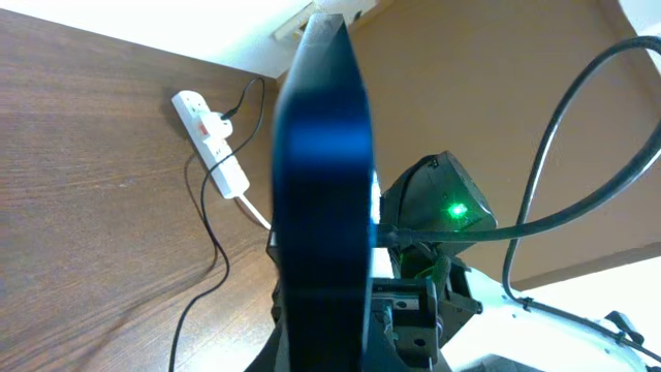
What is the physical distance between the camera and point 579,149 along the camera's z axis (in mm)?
737

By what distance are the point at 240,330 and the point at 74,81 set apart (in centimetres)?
40.5

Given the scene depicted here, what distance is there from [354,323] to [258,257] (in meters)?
0.56

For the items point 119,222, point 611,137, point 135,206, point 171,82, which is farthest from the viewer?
point 611,137

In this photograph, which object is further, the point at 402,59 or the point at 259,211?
the point at 402,59

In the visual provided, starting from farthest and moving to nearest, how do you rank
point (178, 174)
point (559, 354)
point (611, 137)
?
point (611, 137) → point (178, 174) → point (559, 354)

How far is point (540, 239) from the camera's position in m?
0.80

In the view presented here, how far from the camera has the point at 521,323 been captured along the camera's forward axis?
0.29 m

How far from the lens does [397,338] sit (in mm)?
196

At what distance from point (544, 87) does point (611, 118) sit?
0.15 meters

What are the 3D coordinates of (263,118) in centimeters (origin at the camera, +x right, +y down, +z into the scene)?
(-16.8, -16.9, 82.5)

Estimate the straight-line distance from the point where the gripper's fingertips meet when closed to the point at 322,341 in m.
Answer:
0.04

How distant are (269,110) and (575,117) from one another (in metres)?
0.72

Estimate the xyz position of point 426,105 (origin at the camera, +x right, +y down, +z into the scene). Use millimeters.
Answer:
(237, -205, 846)

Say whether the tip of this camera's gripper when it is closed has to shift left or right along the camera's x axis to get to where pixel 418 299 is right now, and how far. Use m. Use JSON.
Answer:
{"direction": "right", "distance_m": 0.053}

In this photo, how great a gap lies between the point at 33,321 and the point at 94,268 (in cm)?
7.0

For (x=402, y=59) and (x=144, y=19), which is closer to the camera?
(x=144, y=19)

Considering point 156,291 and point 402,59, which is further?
point 402,59

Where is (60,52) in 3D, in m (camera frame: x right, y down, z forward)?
(-0.354, -0.176, 0.432)

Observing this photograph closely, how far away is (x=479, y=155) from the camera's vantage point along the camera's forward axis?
2.657ft

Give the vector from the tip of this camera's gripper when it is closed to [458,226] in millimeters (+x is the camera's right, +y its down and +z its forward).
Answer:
(89, -6, 138)

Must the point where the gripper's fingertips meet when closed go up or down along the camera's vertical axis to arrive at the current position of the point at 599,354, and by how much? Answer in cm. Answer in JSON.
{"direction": "down", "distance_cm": 11.4}

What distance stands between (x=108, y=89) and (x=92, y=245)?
234 mm

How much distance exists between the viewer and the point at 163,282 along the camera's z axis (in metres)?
0.42

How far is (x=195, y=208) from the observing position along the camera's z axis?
51.6 cm

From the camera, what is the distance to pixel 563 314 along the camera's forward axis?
0.31 meters

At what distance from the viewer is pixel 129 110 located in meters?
0.49
